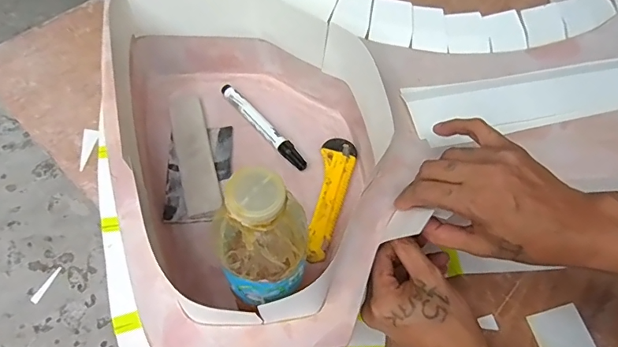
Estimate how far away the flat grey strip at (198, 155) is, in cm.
48.1
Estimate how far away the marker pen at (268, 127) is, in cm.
50.0
